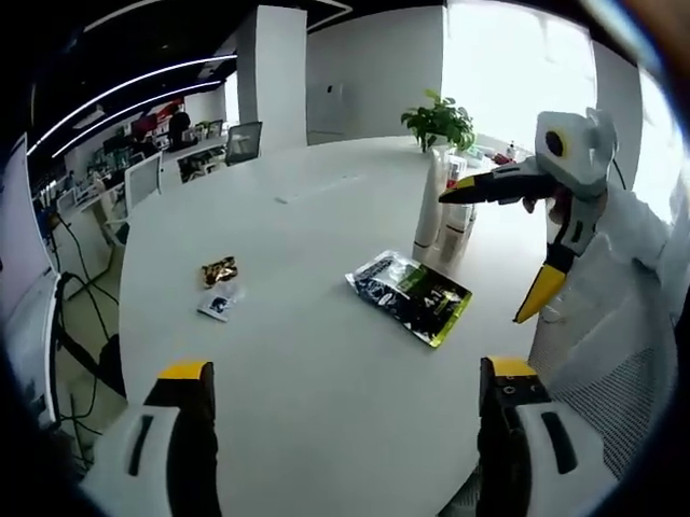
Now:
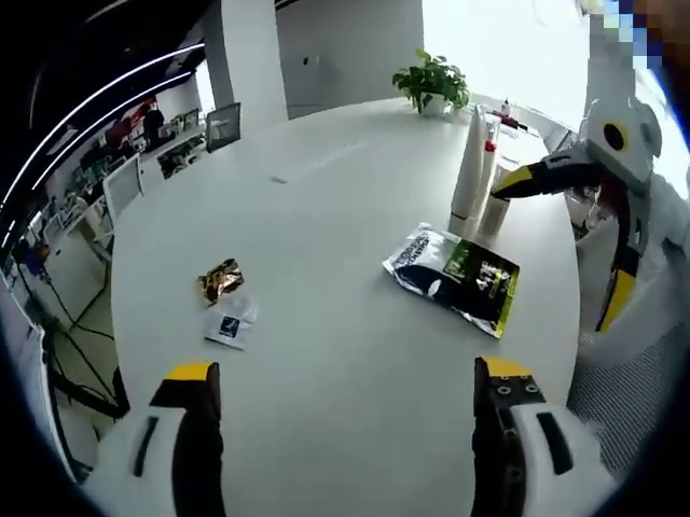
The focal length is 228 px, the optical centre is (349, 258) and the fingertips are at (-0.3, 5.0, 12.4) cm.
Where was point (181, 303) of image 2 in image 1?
[183, 283]
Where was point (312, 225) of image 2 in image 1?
[300, 240]
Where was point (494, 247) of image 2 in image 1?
[451, 274]
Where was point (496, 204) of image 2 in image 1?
[451, 234]
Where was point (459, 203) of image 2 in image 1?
[422, 233]
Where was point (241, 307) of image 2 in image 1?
[231, 292]
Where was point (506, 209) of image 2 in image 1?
[464, 240]
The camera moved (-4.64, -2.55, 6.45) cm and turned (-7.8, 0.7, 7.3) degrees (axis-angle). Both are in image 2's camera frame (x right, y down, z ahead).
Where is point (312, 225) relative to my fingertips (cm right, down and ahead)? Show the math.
In image 1: (300, 240)
Lens distortion: small
Without the rotation = (300, 240) rotated by (7.8, -0.7, -7.3) degrees = (292, 215)
Shift in x = 292 - 312 = -20 px
Pixels from centre = 292 - 349 = -57 px
Depth = (focal length · move right - pixels from centre · move ahead) / shift = (228 · (-4.64) - (-57) · 6.45) / (-20) = (-1057.92 - (-367.65)) / (-20) = -690.27 / (-20) = 34.5 cm
Right of the camera = (x - centre x) · depth / focal length = (312 - 349) · 34.5 / 228 = -5.6 cm
Down from the camera = (y - centre y) · depth / focal length = (225 - 258) · 34.5 / 228 = -5.0 cm
Offset = (right, down, depth) - fingertips = (-5.6, -5.0, 34.5) - (-0.3, 5.0, 12.4) = (-5.3, -10.0, 22.1) cm
Between the fingers? no
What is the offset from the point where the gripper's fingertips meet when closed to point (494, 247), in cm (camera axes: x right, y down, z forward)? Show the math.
In image 1: (451, 274)
Lens distortion: too large to triangulate
Estimated depth ≈ 27.9 cm
Right of the camera ≈ 20.9 cm
Down from the camera ≈ -1.6 cm
Offset = (right, down, depth) - fingertips = (20.9, -1.6, 27.9) - (-0.3, 5.0, 12.4) = (21.2, -6.6, 15.5) cm
Between the fingers? no
